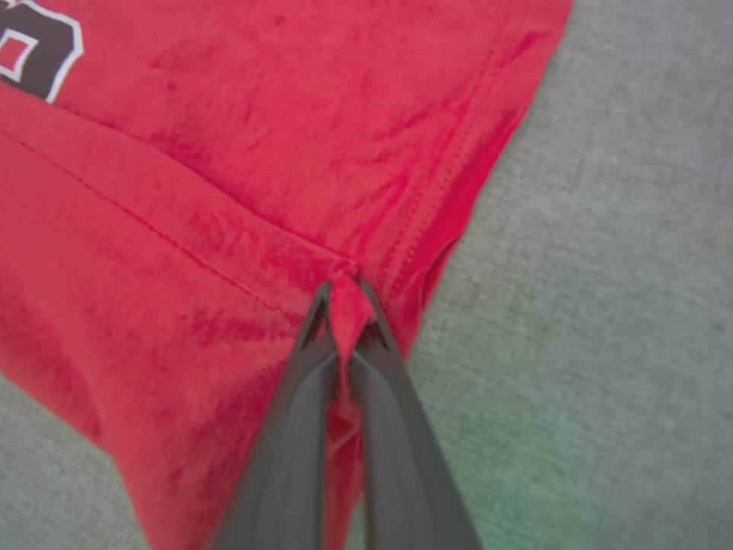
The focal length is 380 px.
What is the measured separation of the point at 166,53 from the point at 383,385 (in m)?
0.121

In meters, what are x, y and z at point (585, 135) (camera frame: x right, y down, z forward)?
(0.062, -0.040, 0.108)

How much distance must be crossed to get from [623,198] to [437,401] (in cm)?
7.4

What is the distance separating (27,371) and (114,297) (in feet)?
0.115

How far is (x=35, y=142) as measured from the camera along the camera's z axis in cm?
10.7

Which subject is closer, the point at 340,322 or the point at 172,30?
the point at 340,322

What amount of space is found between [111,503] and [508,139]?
5.88 inches

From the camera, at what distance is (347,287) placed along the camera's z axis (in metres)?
0.094

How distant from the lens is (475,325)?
3.89 inches

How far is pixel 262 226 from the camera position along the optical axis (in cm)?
10.2

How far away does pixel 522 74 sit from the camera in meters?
0.109

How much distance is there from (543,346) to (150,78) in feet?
0.454

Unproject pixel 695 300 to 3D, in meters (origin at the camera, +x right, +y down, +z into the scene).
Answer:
(0.085, 0.007, 0.100)

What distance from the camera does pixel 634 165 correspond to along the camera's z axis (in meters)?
0.106

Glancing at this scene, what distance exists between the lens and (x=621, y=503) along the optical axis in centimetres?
9.2

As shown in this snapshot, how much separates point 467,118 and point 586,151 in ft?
0.112

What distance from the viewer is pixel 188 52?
11.2 centimetres

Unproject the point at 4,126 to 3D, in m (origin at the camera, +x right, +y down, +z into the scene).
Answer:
(-0.117, -0.048, 0.108)

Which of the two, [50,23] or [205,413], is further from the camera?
[50,23]

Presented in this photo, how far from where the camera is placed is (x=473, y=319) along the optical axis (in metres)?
0.099

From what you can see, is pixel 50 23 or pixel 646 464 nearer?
pixel 646 464
